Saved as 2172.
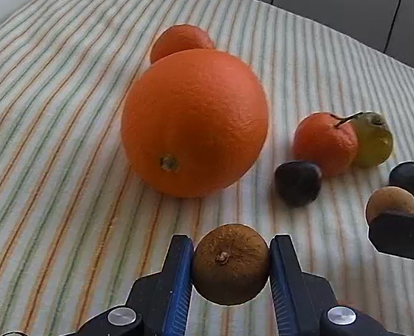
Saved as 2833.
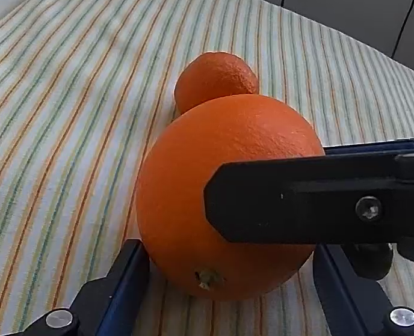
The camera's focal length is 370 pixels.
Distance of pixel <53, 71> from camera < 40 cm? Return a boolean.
True

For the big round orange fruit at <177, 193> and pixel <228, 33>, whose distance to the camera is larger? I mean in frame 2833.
pixel <228, 33>

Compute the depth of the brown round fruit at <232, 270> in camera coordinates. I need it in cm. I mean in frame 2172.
11.0

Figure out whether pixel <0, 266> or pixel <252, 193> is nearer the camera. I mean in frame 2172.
pixel <0, 266>

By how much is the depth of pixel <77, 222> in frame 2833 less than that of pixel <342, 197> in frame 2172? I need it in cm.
6.7

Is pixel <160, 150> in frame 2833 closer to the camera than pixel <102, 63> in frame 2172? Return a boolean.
True

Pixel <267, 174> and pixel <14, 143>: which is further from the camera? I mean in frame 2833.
pixel <14, 143>

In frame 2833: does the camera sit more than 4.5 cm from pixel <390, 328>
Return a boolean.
True

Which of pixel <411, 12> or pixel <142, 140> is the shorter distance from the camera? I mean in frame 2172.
pixel <142, 140>

